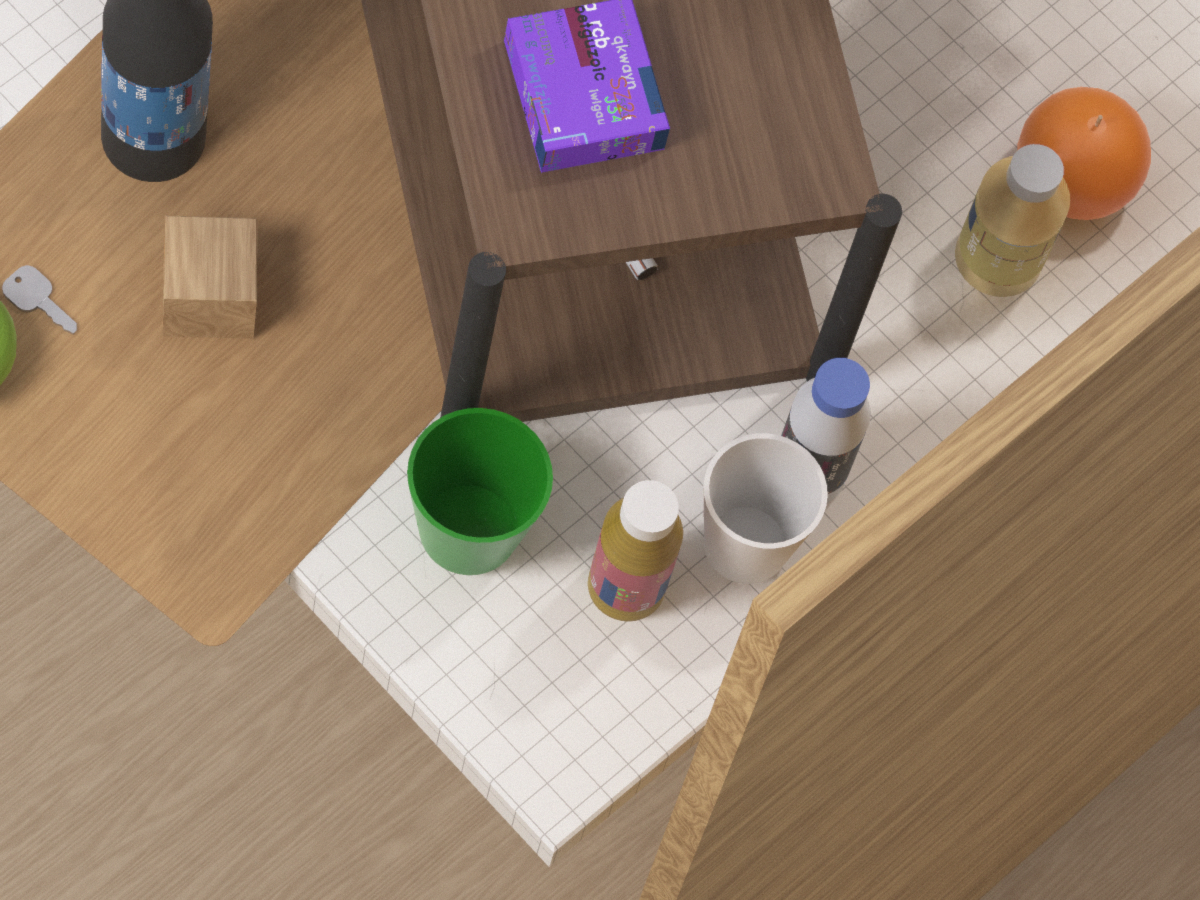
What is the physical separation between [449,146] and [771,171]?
10.73 inches

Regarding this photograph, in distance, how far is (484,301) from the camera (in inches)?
92.77

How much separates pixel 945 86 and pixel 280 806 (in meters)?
0.927

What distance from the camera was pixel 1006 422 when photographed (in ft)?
6.568

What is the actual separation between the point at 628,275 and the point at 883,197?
230 mm

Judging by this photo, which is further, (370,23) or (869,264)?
(370,23)

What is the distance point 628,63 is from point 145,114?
11.76 inches

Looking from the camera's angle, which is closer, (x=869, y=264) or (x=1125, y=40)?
(x=869, y=264)

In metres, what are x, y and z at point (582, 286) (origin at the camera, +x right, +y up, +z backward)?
(-0.010, 0.093, -2.563)

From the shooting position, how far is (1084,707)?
2.927m

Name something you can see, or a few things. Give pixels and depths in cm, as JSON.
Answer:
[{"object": "bottle", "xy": [832, 419], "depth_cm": 245.1}, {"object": "key", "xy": [35, 296], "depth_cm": 253.9}]

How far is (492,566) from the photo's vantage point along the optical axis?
2.496m

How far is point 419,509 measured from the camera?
2.434 m

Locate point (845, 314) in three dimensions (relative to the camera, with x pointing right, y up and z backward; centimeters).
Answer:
(13.5, 7.4, -247.8)

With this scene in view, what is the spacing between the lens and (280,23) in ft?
8.623

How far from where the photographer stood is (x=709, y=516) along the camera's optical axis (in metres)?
2.457

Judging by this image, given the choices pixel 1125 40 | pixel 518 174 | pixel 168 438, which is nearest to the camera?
pixel 518 174

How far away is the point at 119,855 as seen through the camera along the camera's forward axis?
10.810ft
